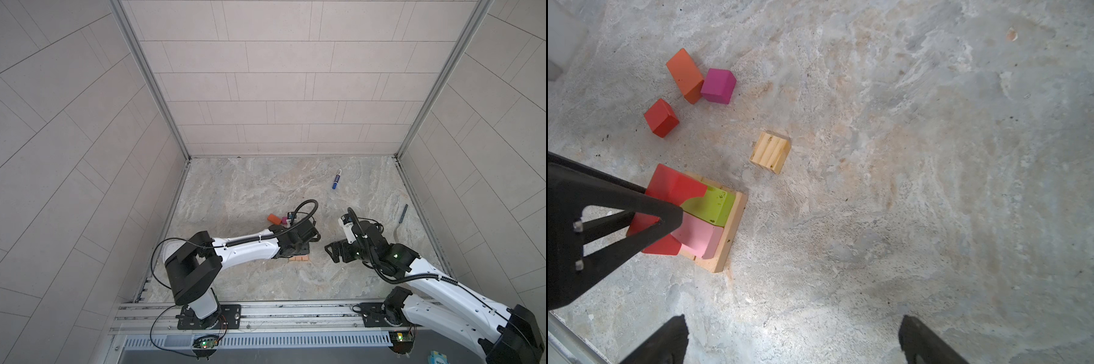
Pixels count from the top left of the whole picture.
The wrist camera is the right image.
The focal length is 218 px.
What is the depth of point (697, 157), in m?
0.251
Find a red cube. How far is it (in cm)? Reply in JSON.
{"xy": [661, 118], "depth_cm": 25.6}
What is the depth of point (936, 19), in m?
0.205
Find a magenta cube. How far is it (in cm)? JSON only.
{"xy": [718, 85], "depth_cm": 24.2}
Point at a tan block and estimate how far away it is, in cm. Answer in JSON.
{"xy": [771, 152], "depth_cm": 21.0}
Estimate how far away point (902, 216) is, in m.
0.183
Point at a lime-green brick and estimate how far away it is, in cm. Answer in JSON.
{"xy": [714, 208], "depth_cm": 19.8}
